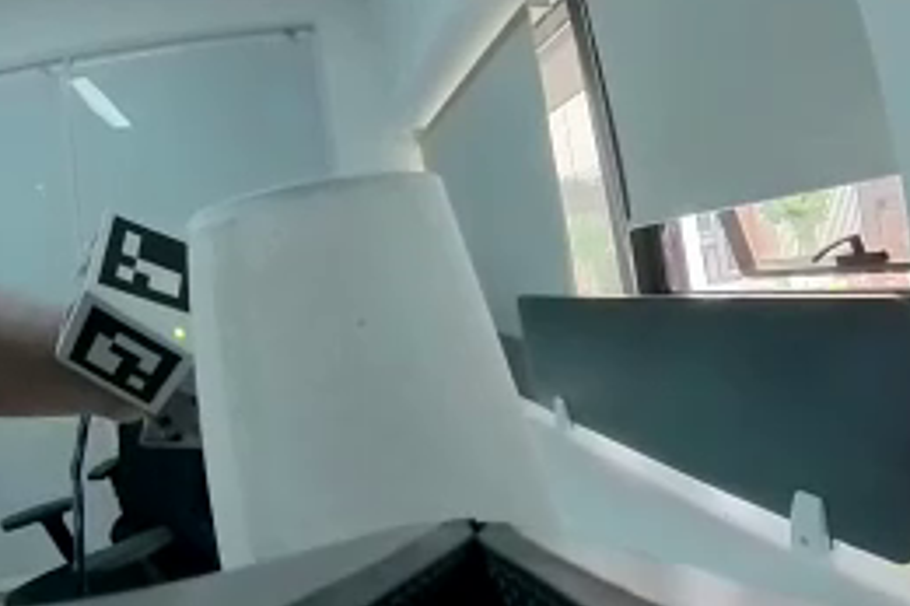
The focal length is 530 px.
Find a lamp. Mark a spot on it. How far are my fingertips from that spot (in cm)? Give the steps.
Where the fingertips would meet: pixel (457, 519), depth ~ 10.7 cm
Lamp: pixel (355, 355), depth ~ 17.1 cm
Forward = object depth - fingertip depth = 17.1 - 10.7 = 6.4 cm
Right of the fingertips ~ -3.8 cm
Down from the fingertips ~ -2.5 cm
Distance = sqrt(forward**2 + right**2 + down**2) = sqrt(6.4**2 + (-3.8)**2 + (-2.5)**2) = 7.9 cm
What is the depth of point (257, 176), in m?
2.427
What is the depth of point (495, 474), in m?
0.182
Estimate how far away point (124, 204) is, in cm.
219.2
